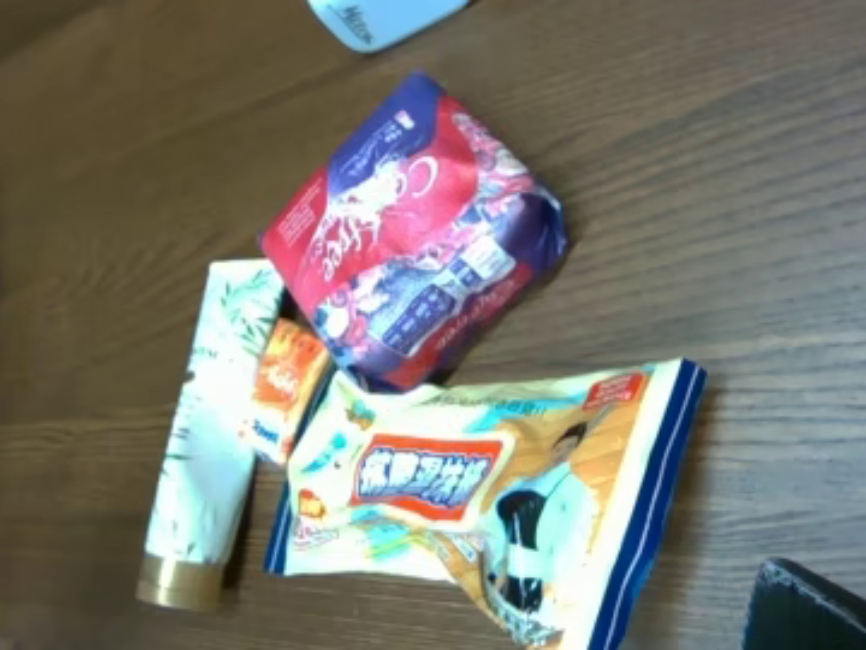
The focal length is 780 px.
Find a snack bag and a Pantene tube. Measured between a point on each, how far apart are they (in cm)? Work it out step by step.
Snack bag: pixel (491, 487), depth ≈ 32.0 cm
Pantene tube: pixel (208, 465), depth ≈ 45.1 cm
Difference in the image plane ≈ 14.3 cm
Depth difference = 45.1 - 32.0 = 13.1 cm
Total distance = √(difference in the image plane² + depth difference²) = √(14.3² + 13.1²) = 19.4 cm
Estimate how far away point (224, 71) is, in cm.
57.9
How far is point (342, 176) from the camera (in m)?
0.408
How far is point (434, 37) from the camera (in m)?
0.472
